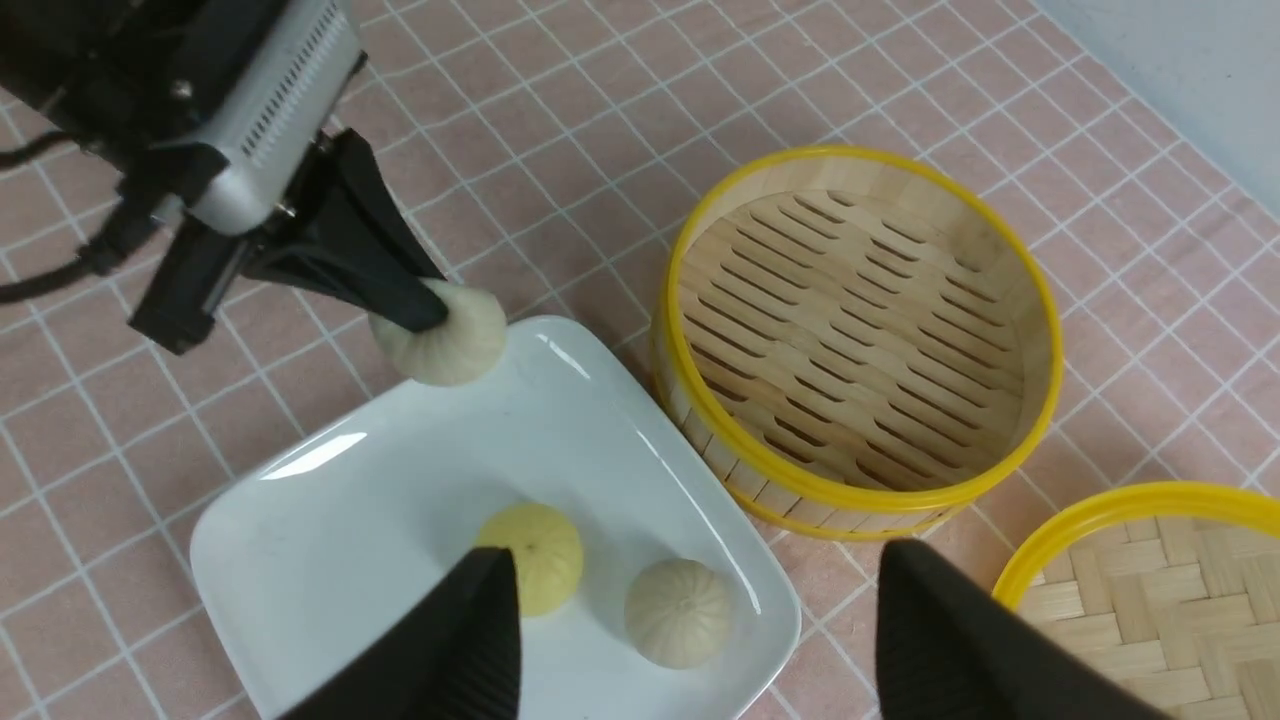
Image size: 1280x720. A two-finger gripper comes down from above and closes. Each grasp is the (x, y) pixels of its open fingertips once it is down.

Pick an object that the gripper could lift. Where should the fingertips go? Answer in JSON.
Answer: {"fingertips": [[613, 576], [737, 661]]}

